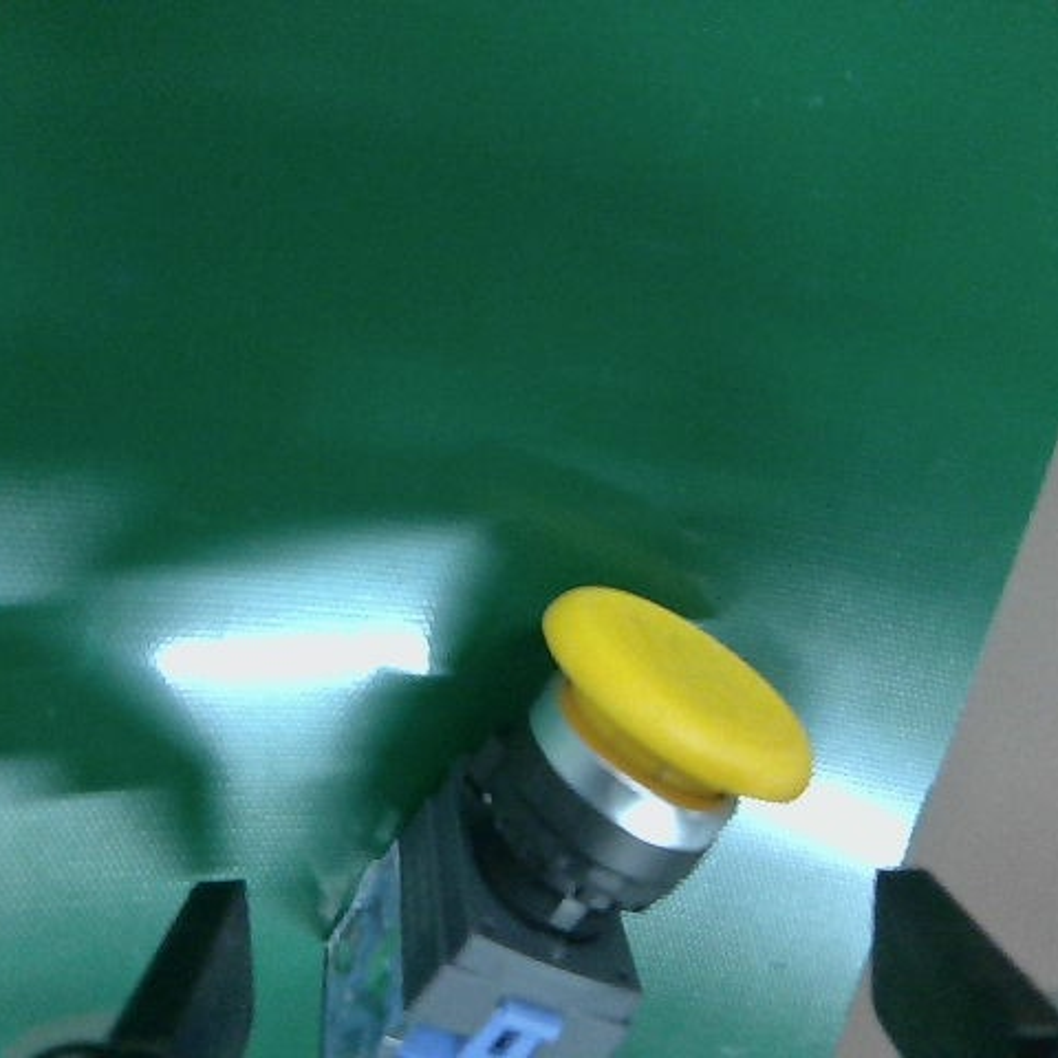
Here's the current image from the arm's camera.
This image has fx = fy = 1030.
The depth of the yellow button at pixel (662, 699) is 0.120 metres.
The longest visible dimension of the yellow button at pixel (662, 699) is 0.037 metres.
